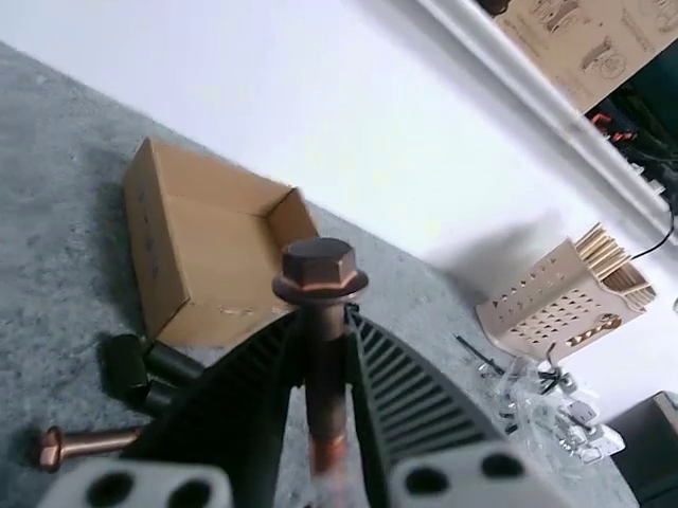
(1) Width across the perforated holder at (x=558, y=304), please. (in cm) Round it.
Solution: approx. 15 centimetres
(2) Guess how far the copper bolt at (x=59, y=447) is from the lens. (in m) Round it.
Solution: approx. 0.22 metres
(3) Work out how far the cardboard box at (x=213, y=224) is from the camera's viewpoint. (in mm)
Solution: approx. 420 millimetres
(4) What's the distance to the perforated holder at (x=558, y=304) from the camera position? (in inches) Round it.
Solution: approx. 23 inches
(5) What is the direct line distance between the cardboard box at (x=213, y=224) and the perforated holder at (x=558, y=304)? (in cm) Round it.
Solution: approx. 43 centimetres
